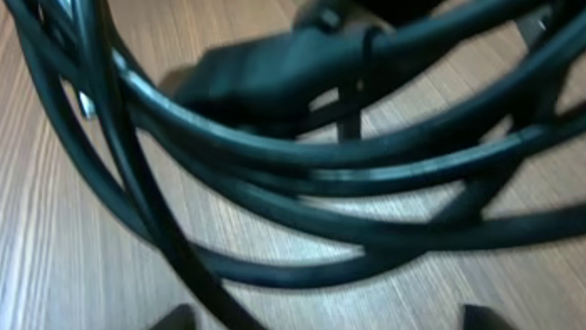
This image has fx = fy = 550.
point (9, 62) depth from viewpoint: 581 mm
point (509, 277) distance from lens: 343 mm
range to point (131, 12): 613 mm
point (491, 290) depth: 340 mm
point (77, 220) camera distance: 430 mm
